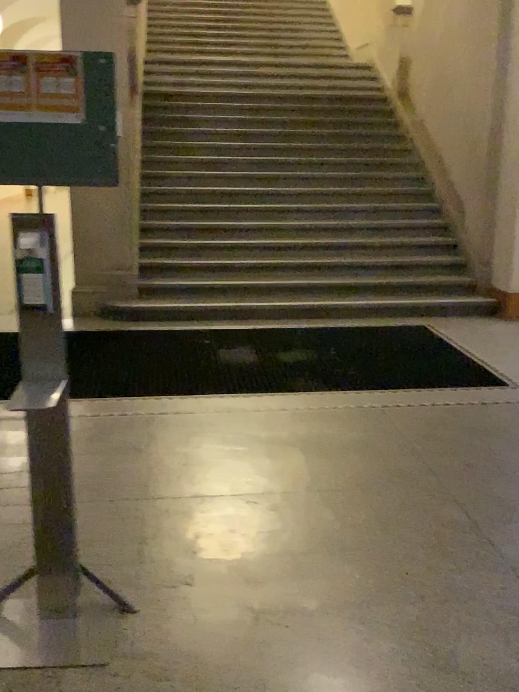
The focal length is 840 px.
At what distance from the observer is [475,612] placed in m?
2.82

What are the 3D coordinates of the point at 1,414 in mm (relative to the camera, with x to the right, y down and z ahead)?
(-1513, 404, 4943)

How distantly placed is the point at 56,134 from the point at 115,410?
252 cm

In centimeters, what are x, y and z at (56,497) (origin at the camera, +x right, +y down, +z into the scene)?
(-67, 50, 279)

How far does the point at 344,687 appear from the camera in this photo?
2.43 metres

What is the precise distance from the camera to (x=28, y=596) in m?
2.90

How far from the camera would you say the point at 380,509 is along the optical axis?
3.64 meters

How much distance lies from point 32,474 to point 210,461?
1.46 meters

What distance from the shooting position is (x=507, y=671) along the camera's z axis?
2.50 metres

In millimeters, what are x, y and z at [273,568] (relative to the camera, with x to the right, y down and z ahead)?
(54, 836, 3127)

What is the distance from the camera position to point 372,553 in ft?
10.7

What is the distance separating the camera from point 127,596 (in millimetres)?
2920

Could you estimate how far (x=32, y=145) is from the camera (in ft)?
8.70

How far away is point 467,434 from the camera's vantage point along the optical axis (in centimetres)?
456
